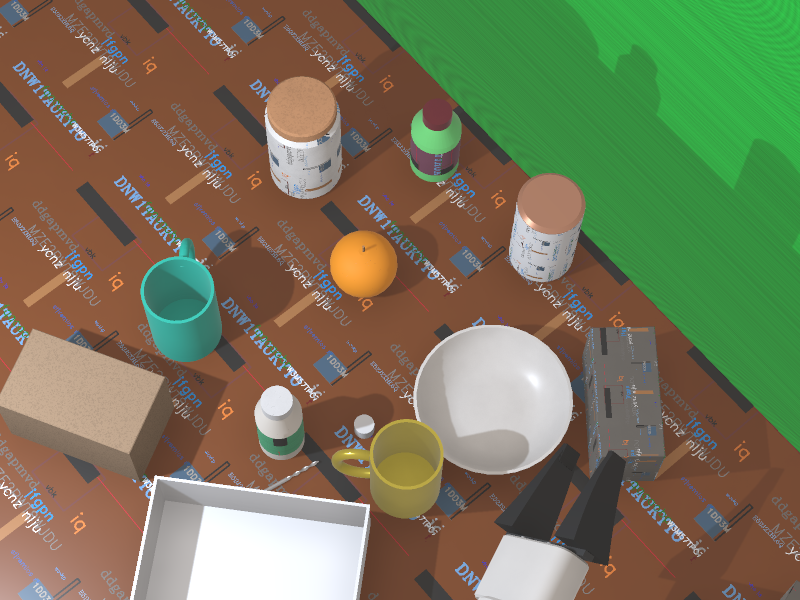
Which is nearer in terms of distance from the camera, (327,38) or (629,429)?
(629,429)

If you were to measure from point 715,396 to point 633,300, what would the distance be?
128mm

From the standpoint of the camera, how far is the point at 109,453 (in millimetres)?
1689

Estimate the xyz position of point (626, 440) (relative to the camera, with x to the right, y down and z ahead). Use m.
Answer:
(0.212, 0.132, 1.686)

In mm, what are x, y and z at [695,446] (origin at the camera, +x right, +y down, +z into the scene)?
(290, 144, 1766)

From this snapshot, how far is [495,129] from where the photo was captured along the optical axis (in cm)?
255.8

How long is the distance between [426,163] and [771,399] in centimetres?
75.5

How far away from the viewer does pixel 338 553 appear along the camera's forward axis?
5.628ft

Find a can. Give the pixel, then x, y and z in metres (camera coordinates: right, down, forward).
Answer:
[546, 227], at (0.140, -0.069, 1.723)

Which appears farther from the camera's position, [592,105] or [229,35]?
[592,105]

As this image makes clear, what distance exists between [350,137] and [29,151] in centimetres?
33.7

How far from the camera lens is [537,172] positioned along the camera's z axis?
253.2 cm

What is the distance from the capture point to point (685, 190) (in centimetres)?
219.3

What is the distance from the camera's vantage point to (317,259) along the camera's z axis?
1840 mm

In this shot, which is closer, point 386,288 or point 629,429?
point 629,429

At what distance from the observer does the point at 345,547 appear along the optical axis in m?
1.718

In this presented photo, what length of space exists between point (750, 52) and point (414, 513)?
0.599 meters

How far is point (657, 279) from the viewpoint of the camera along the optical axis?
242.8cm
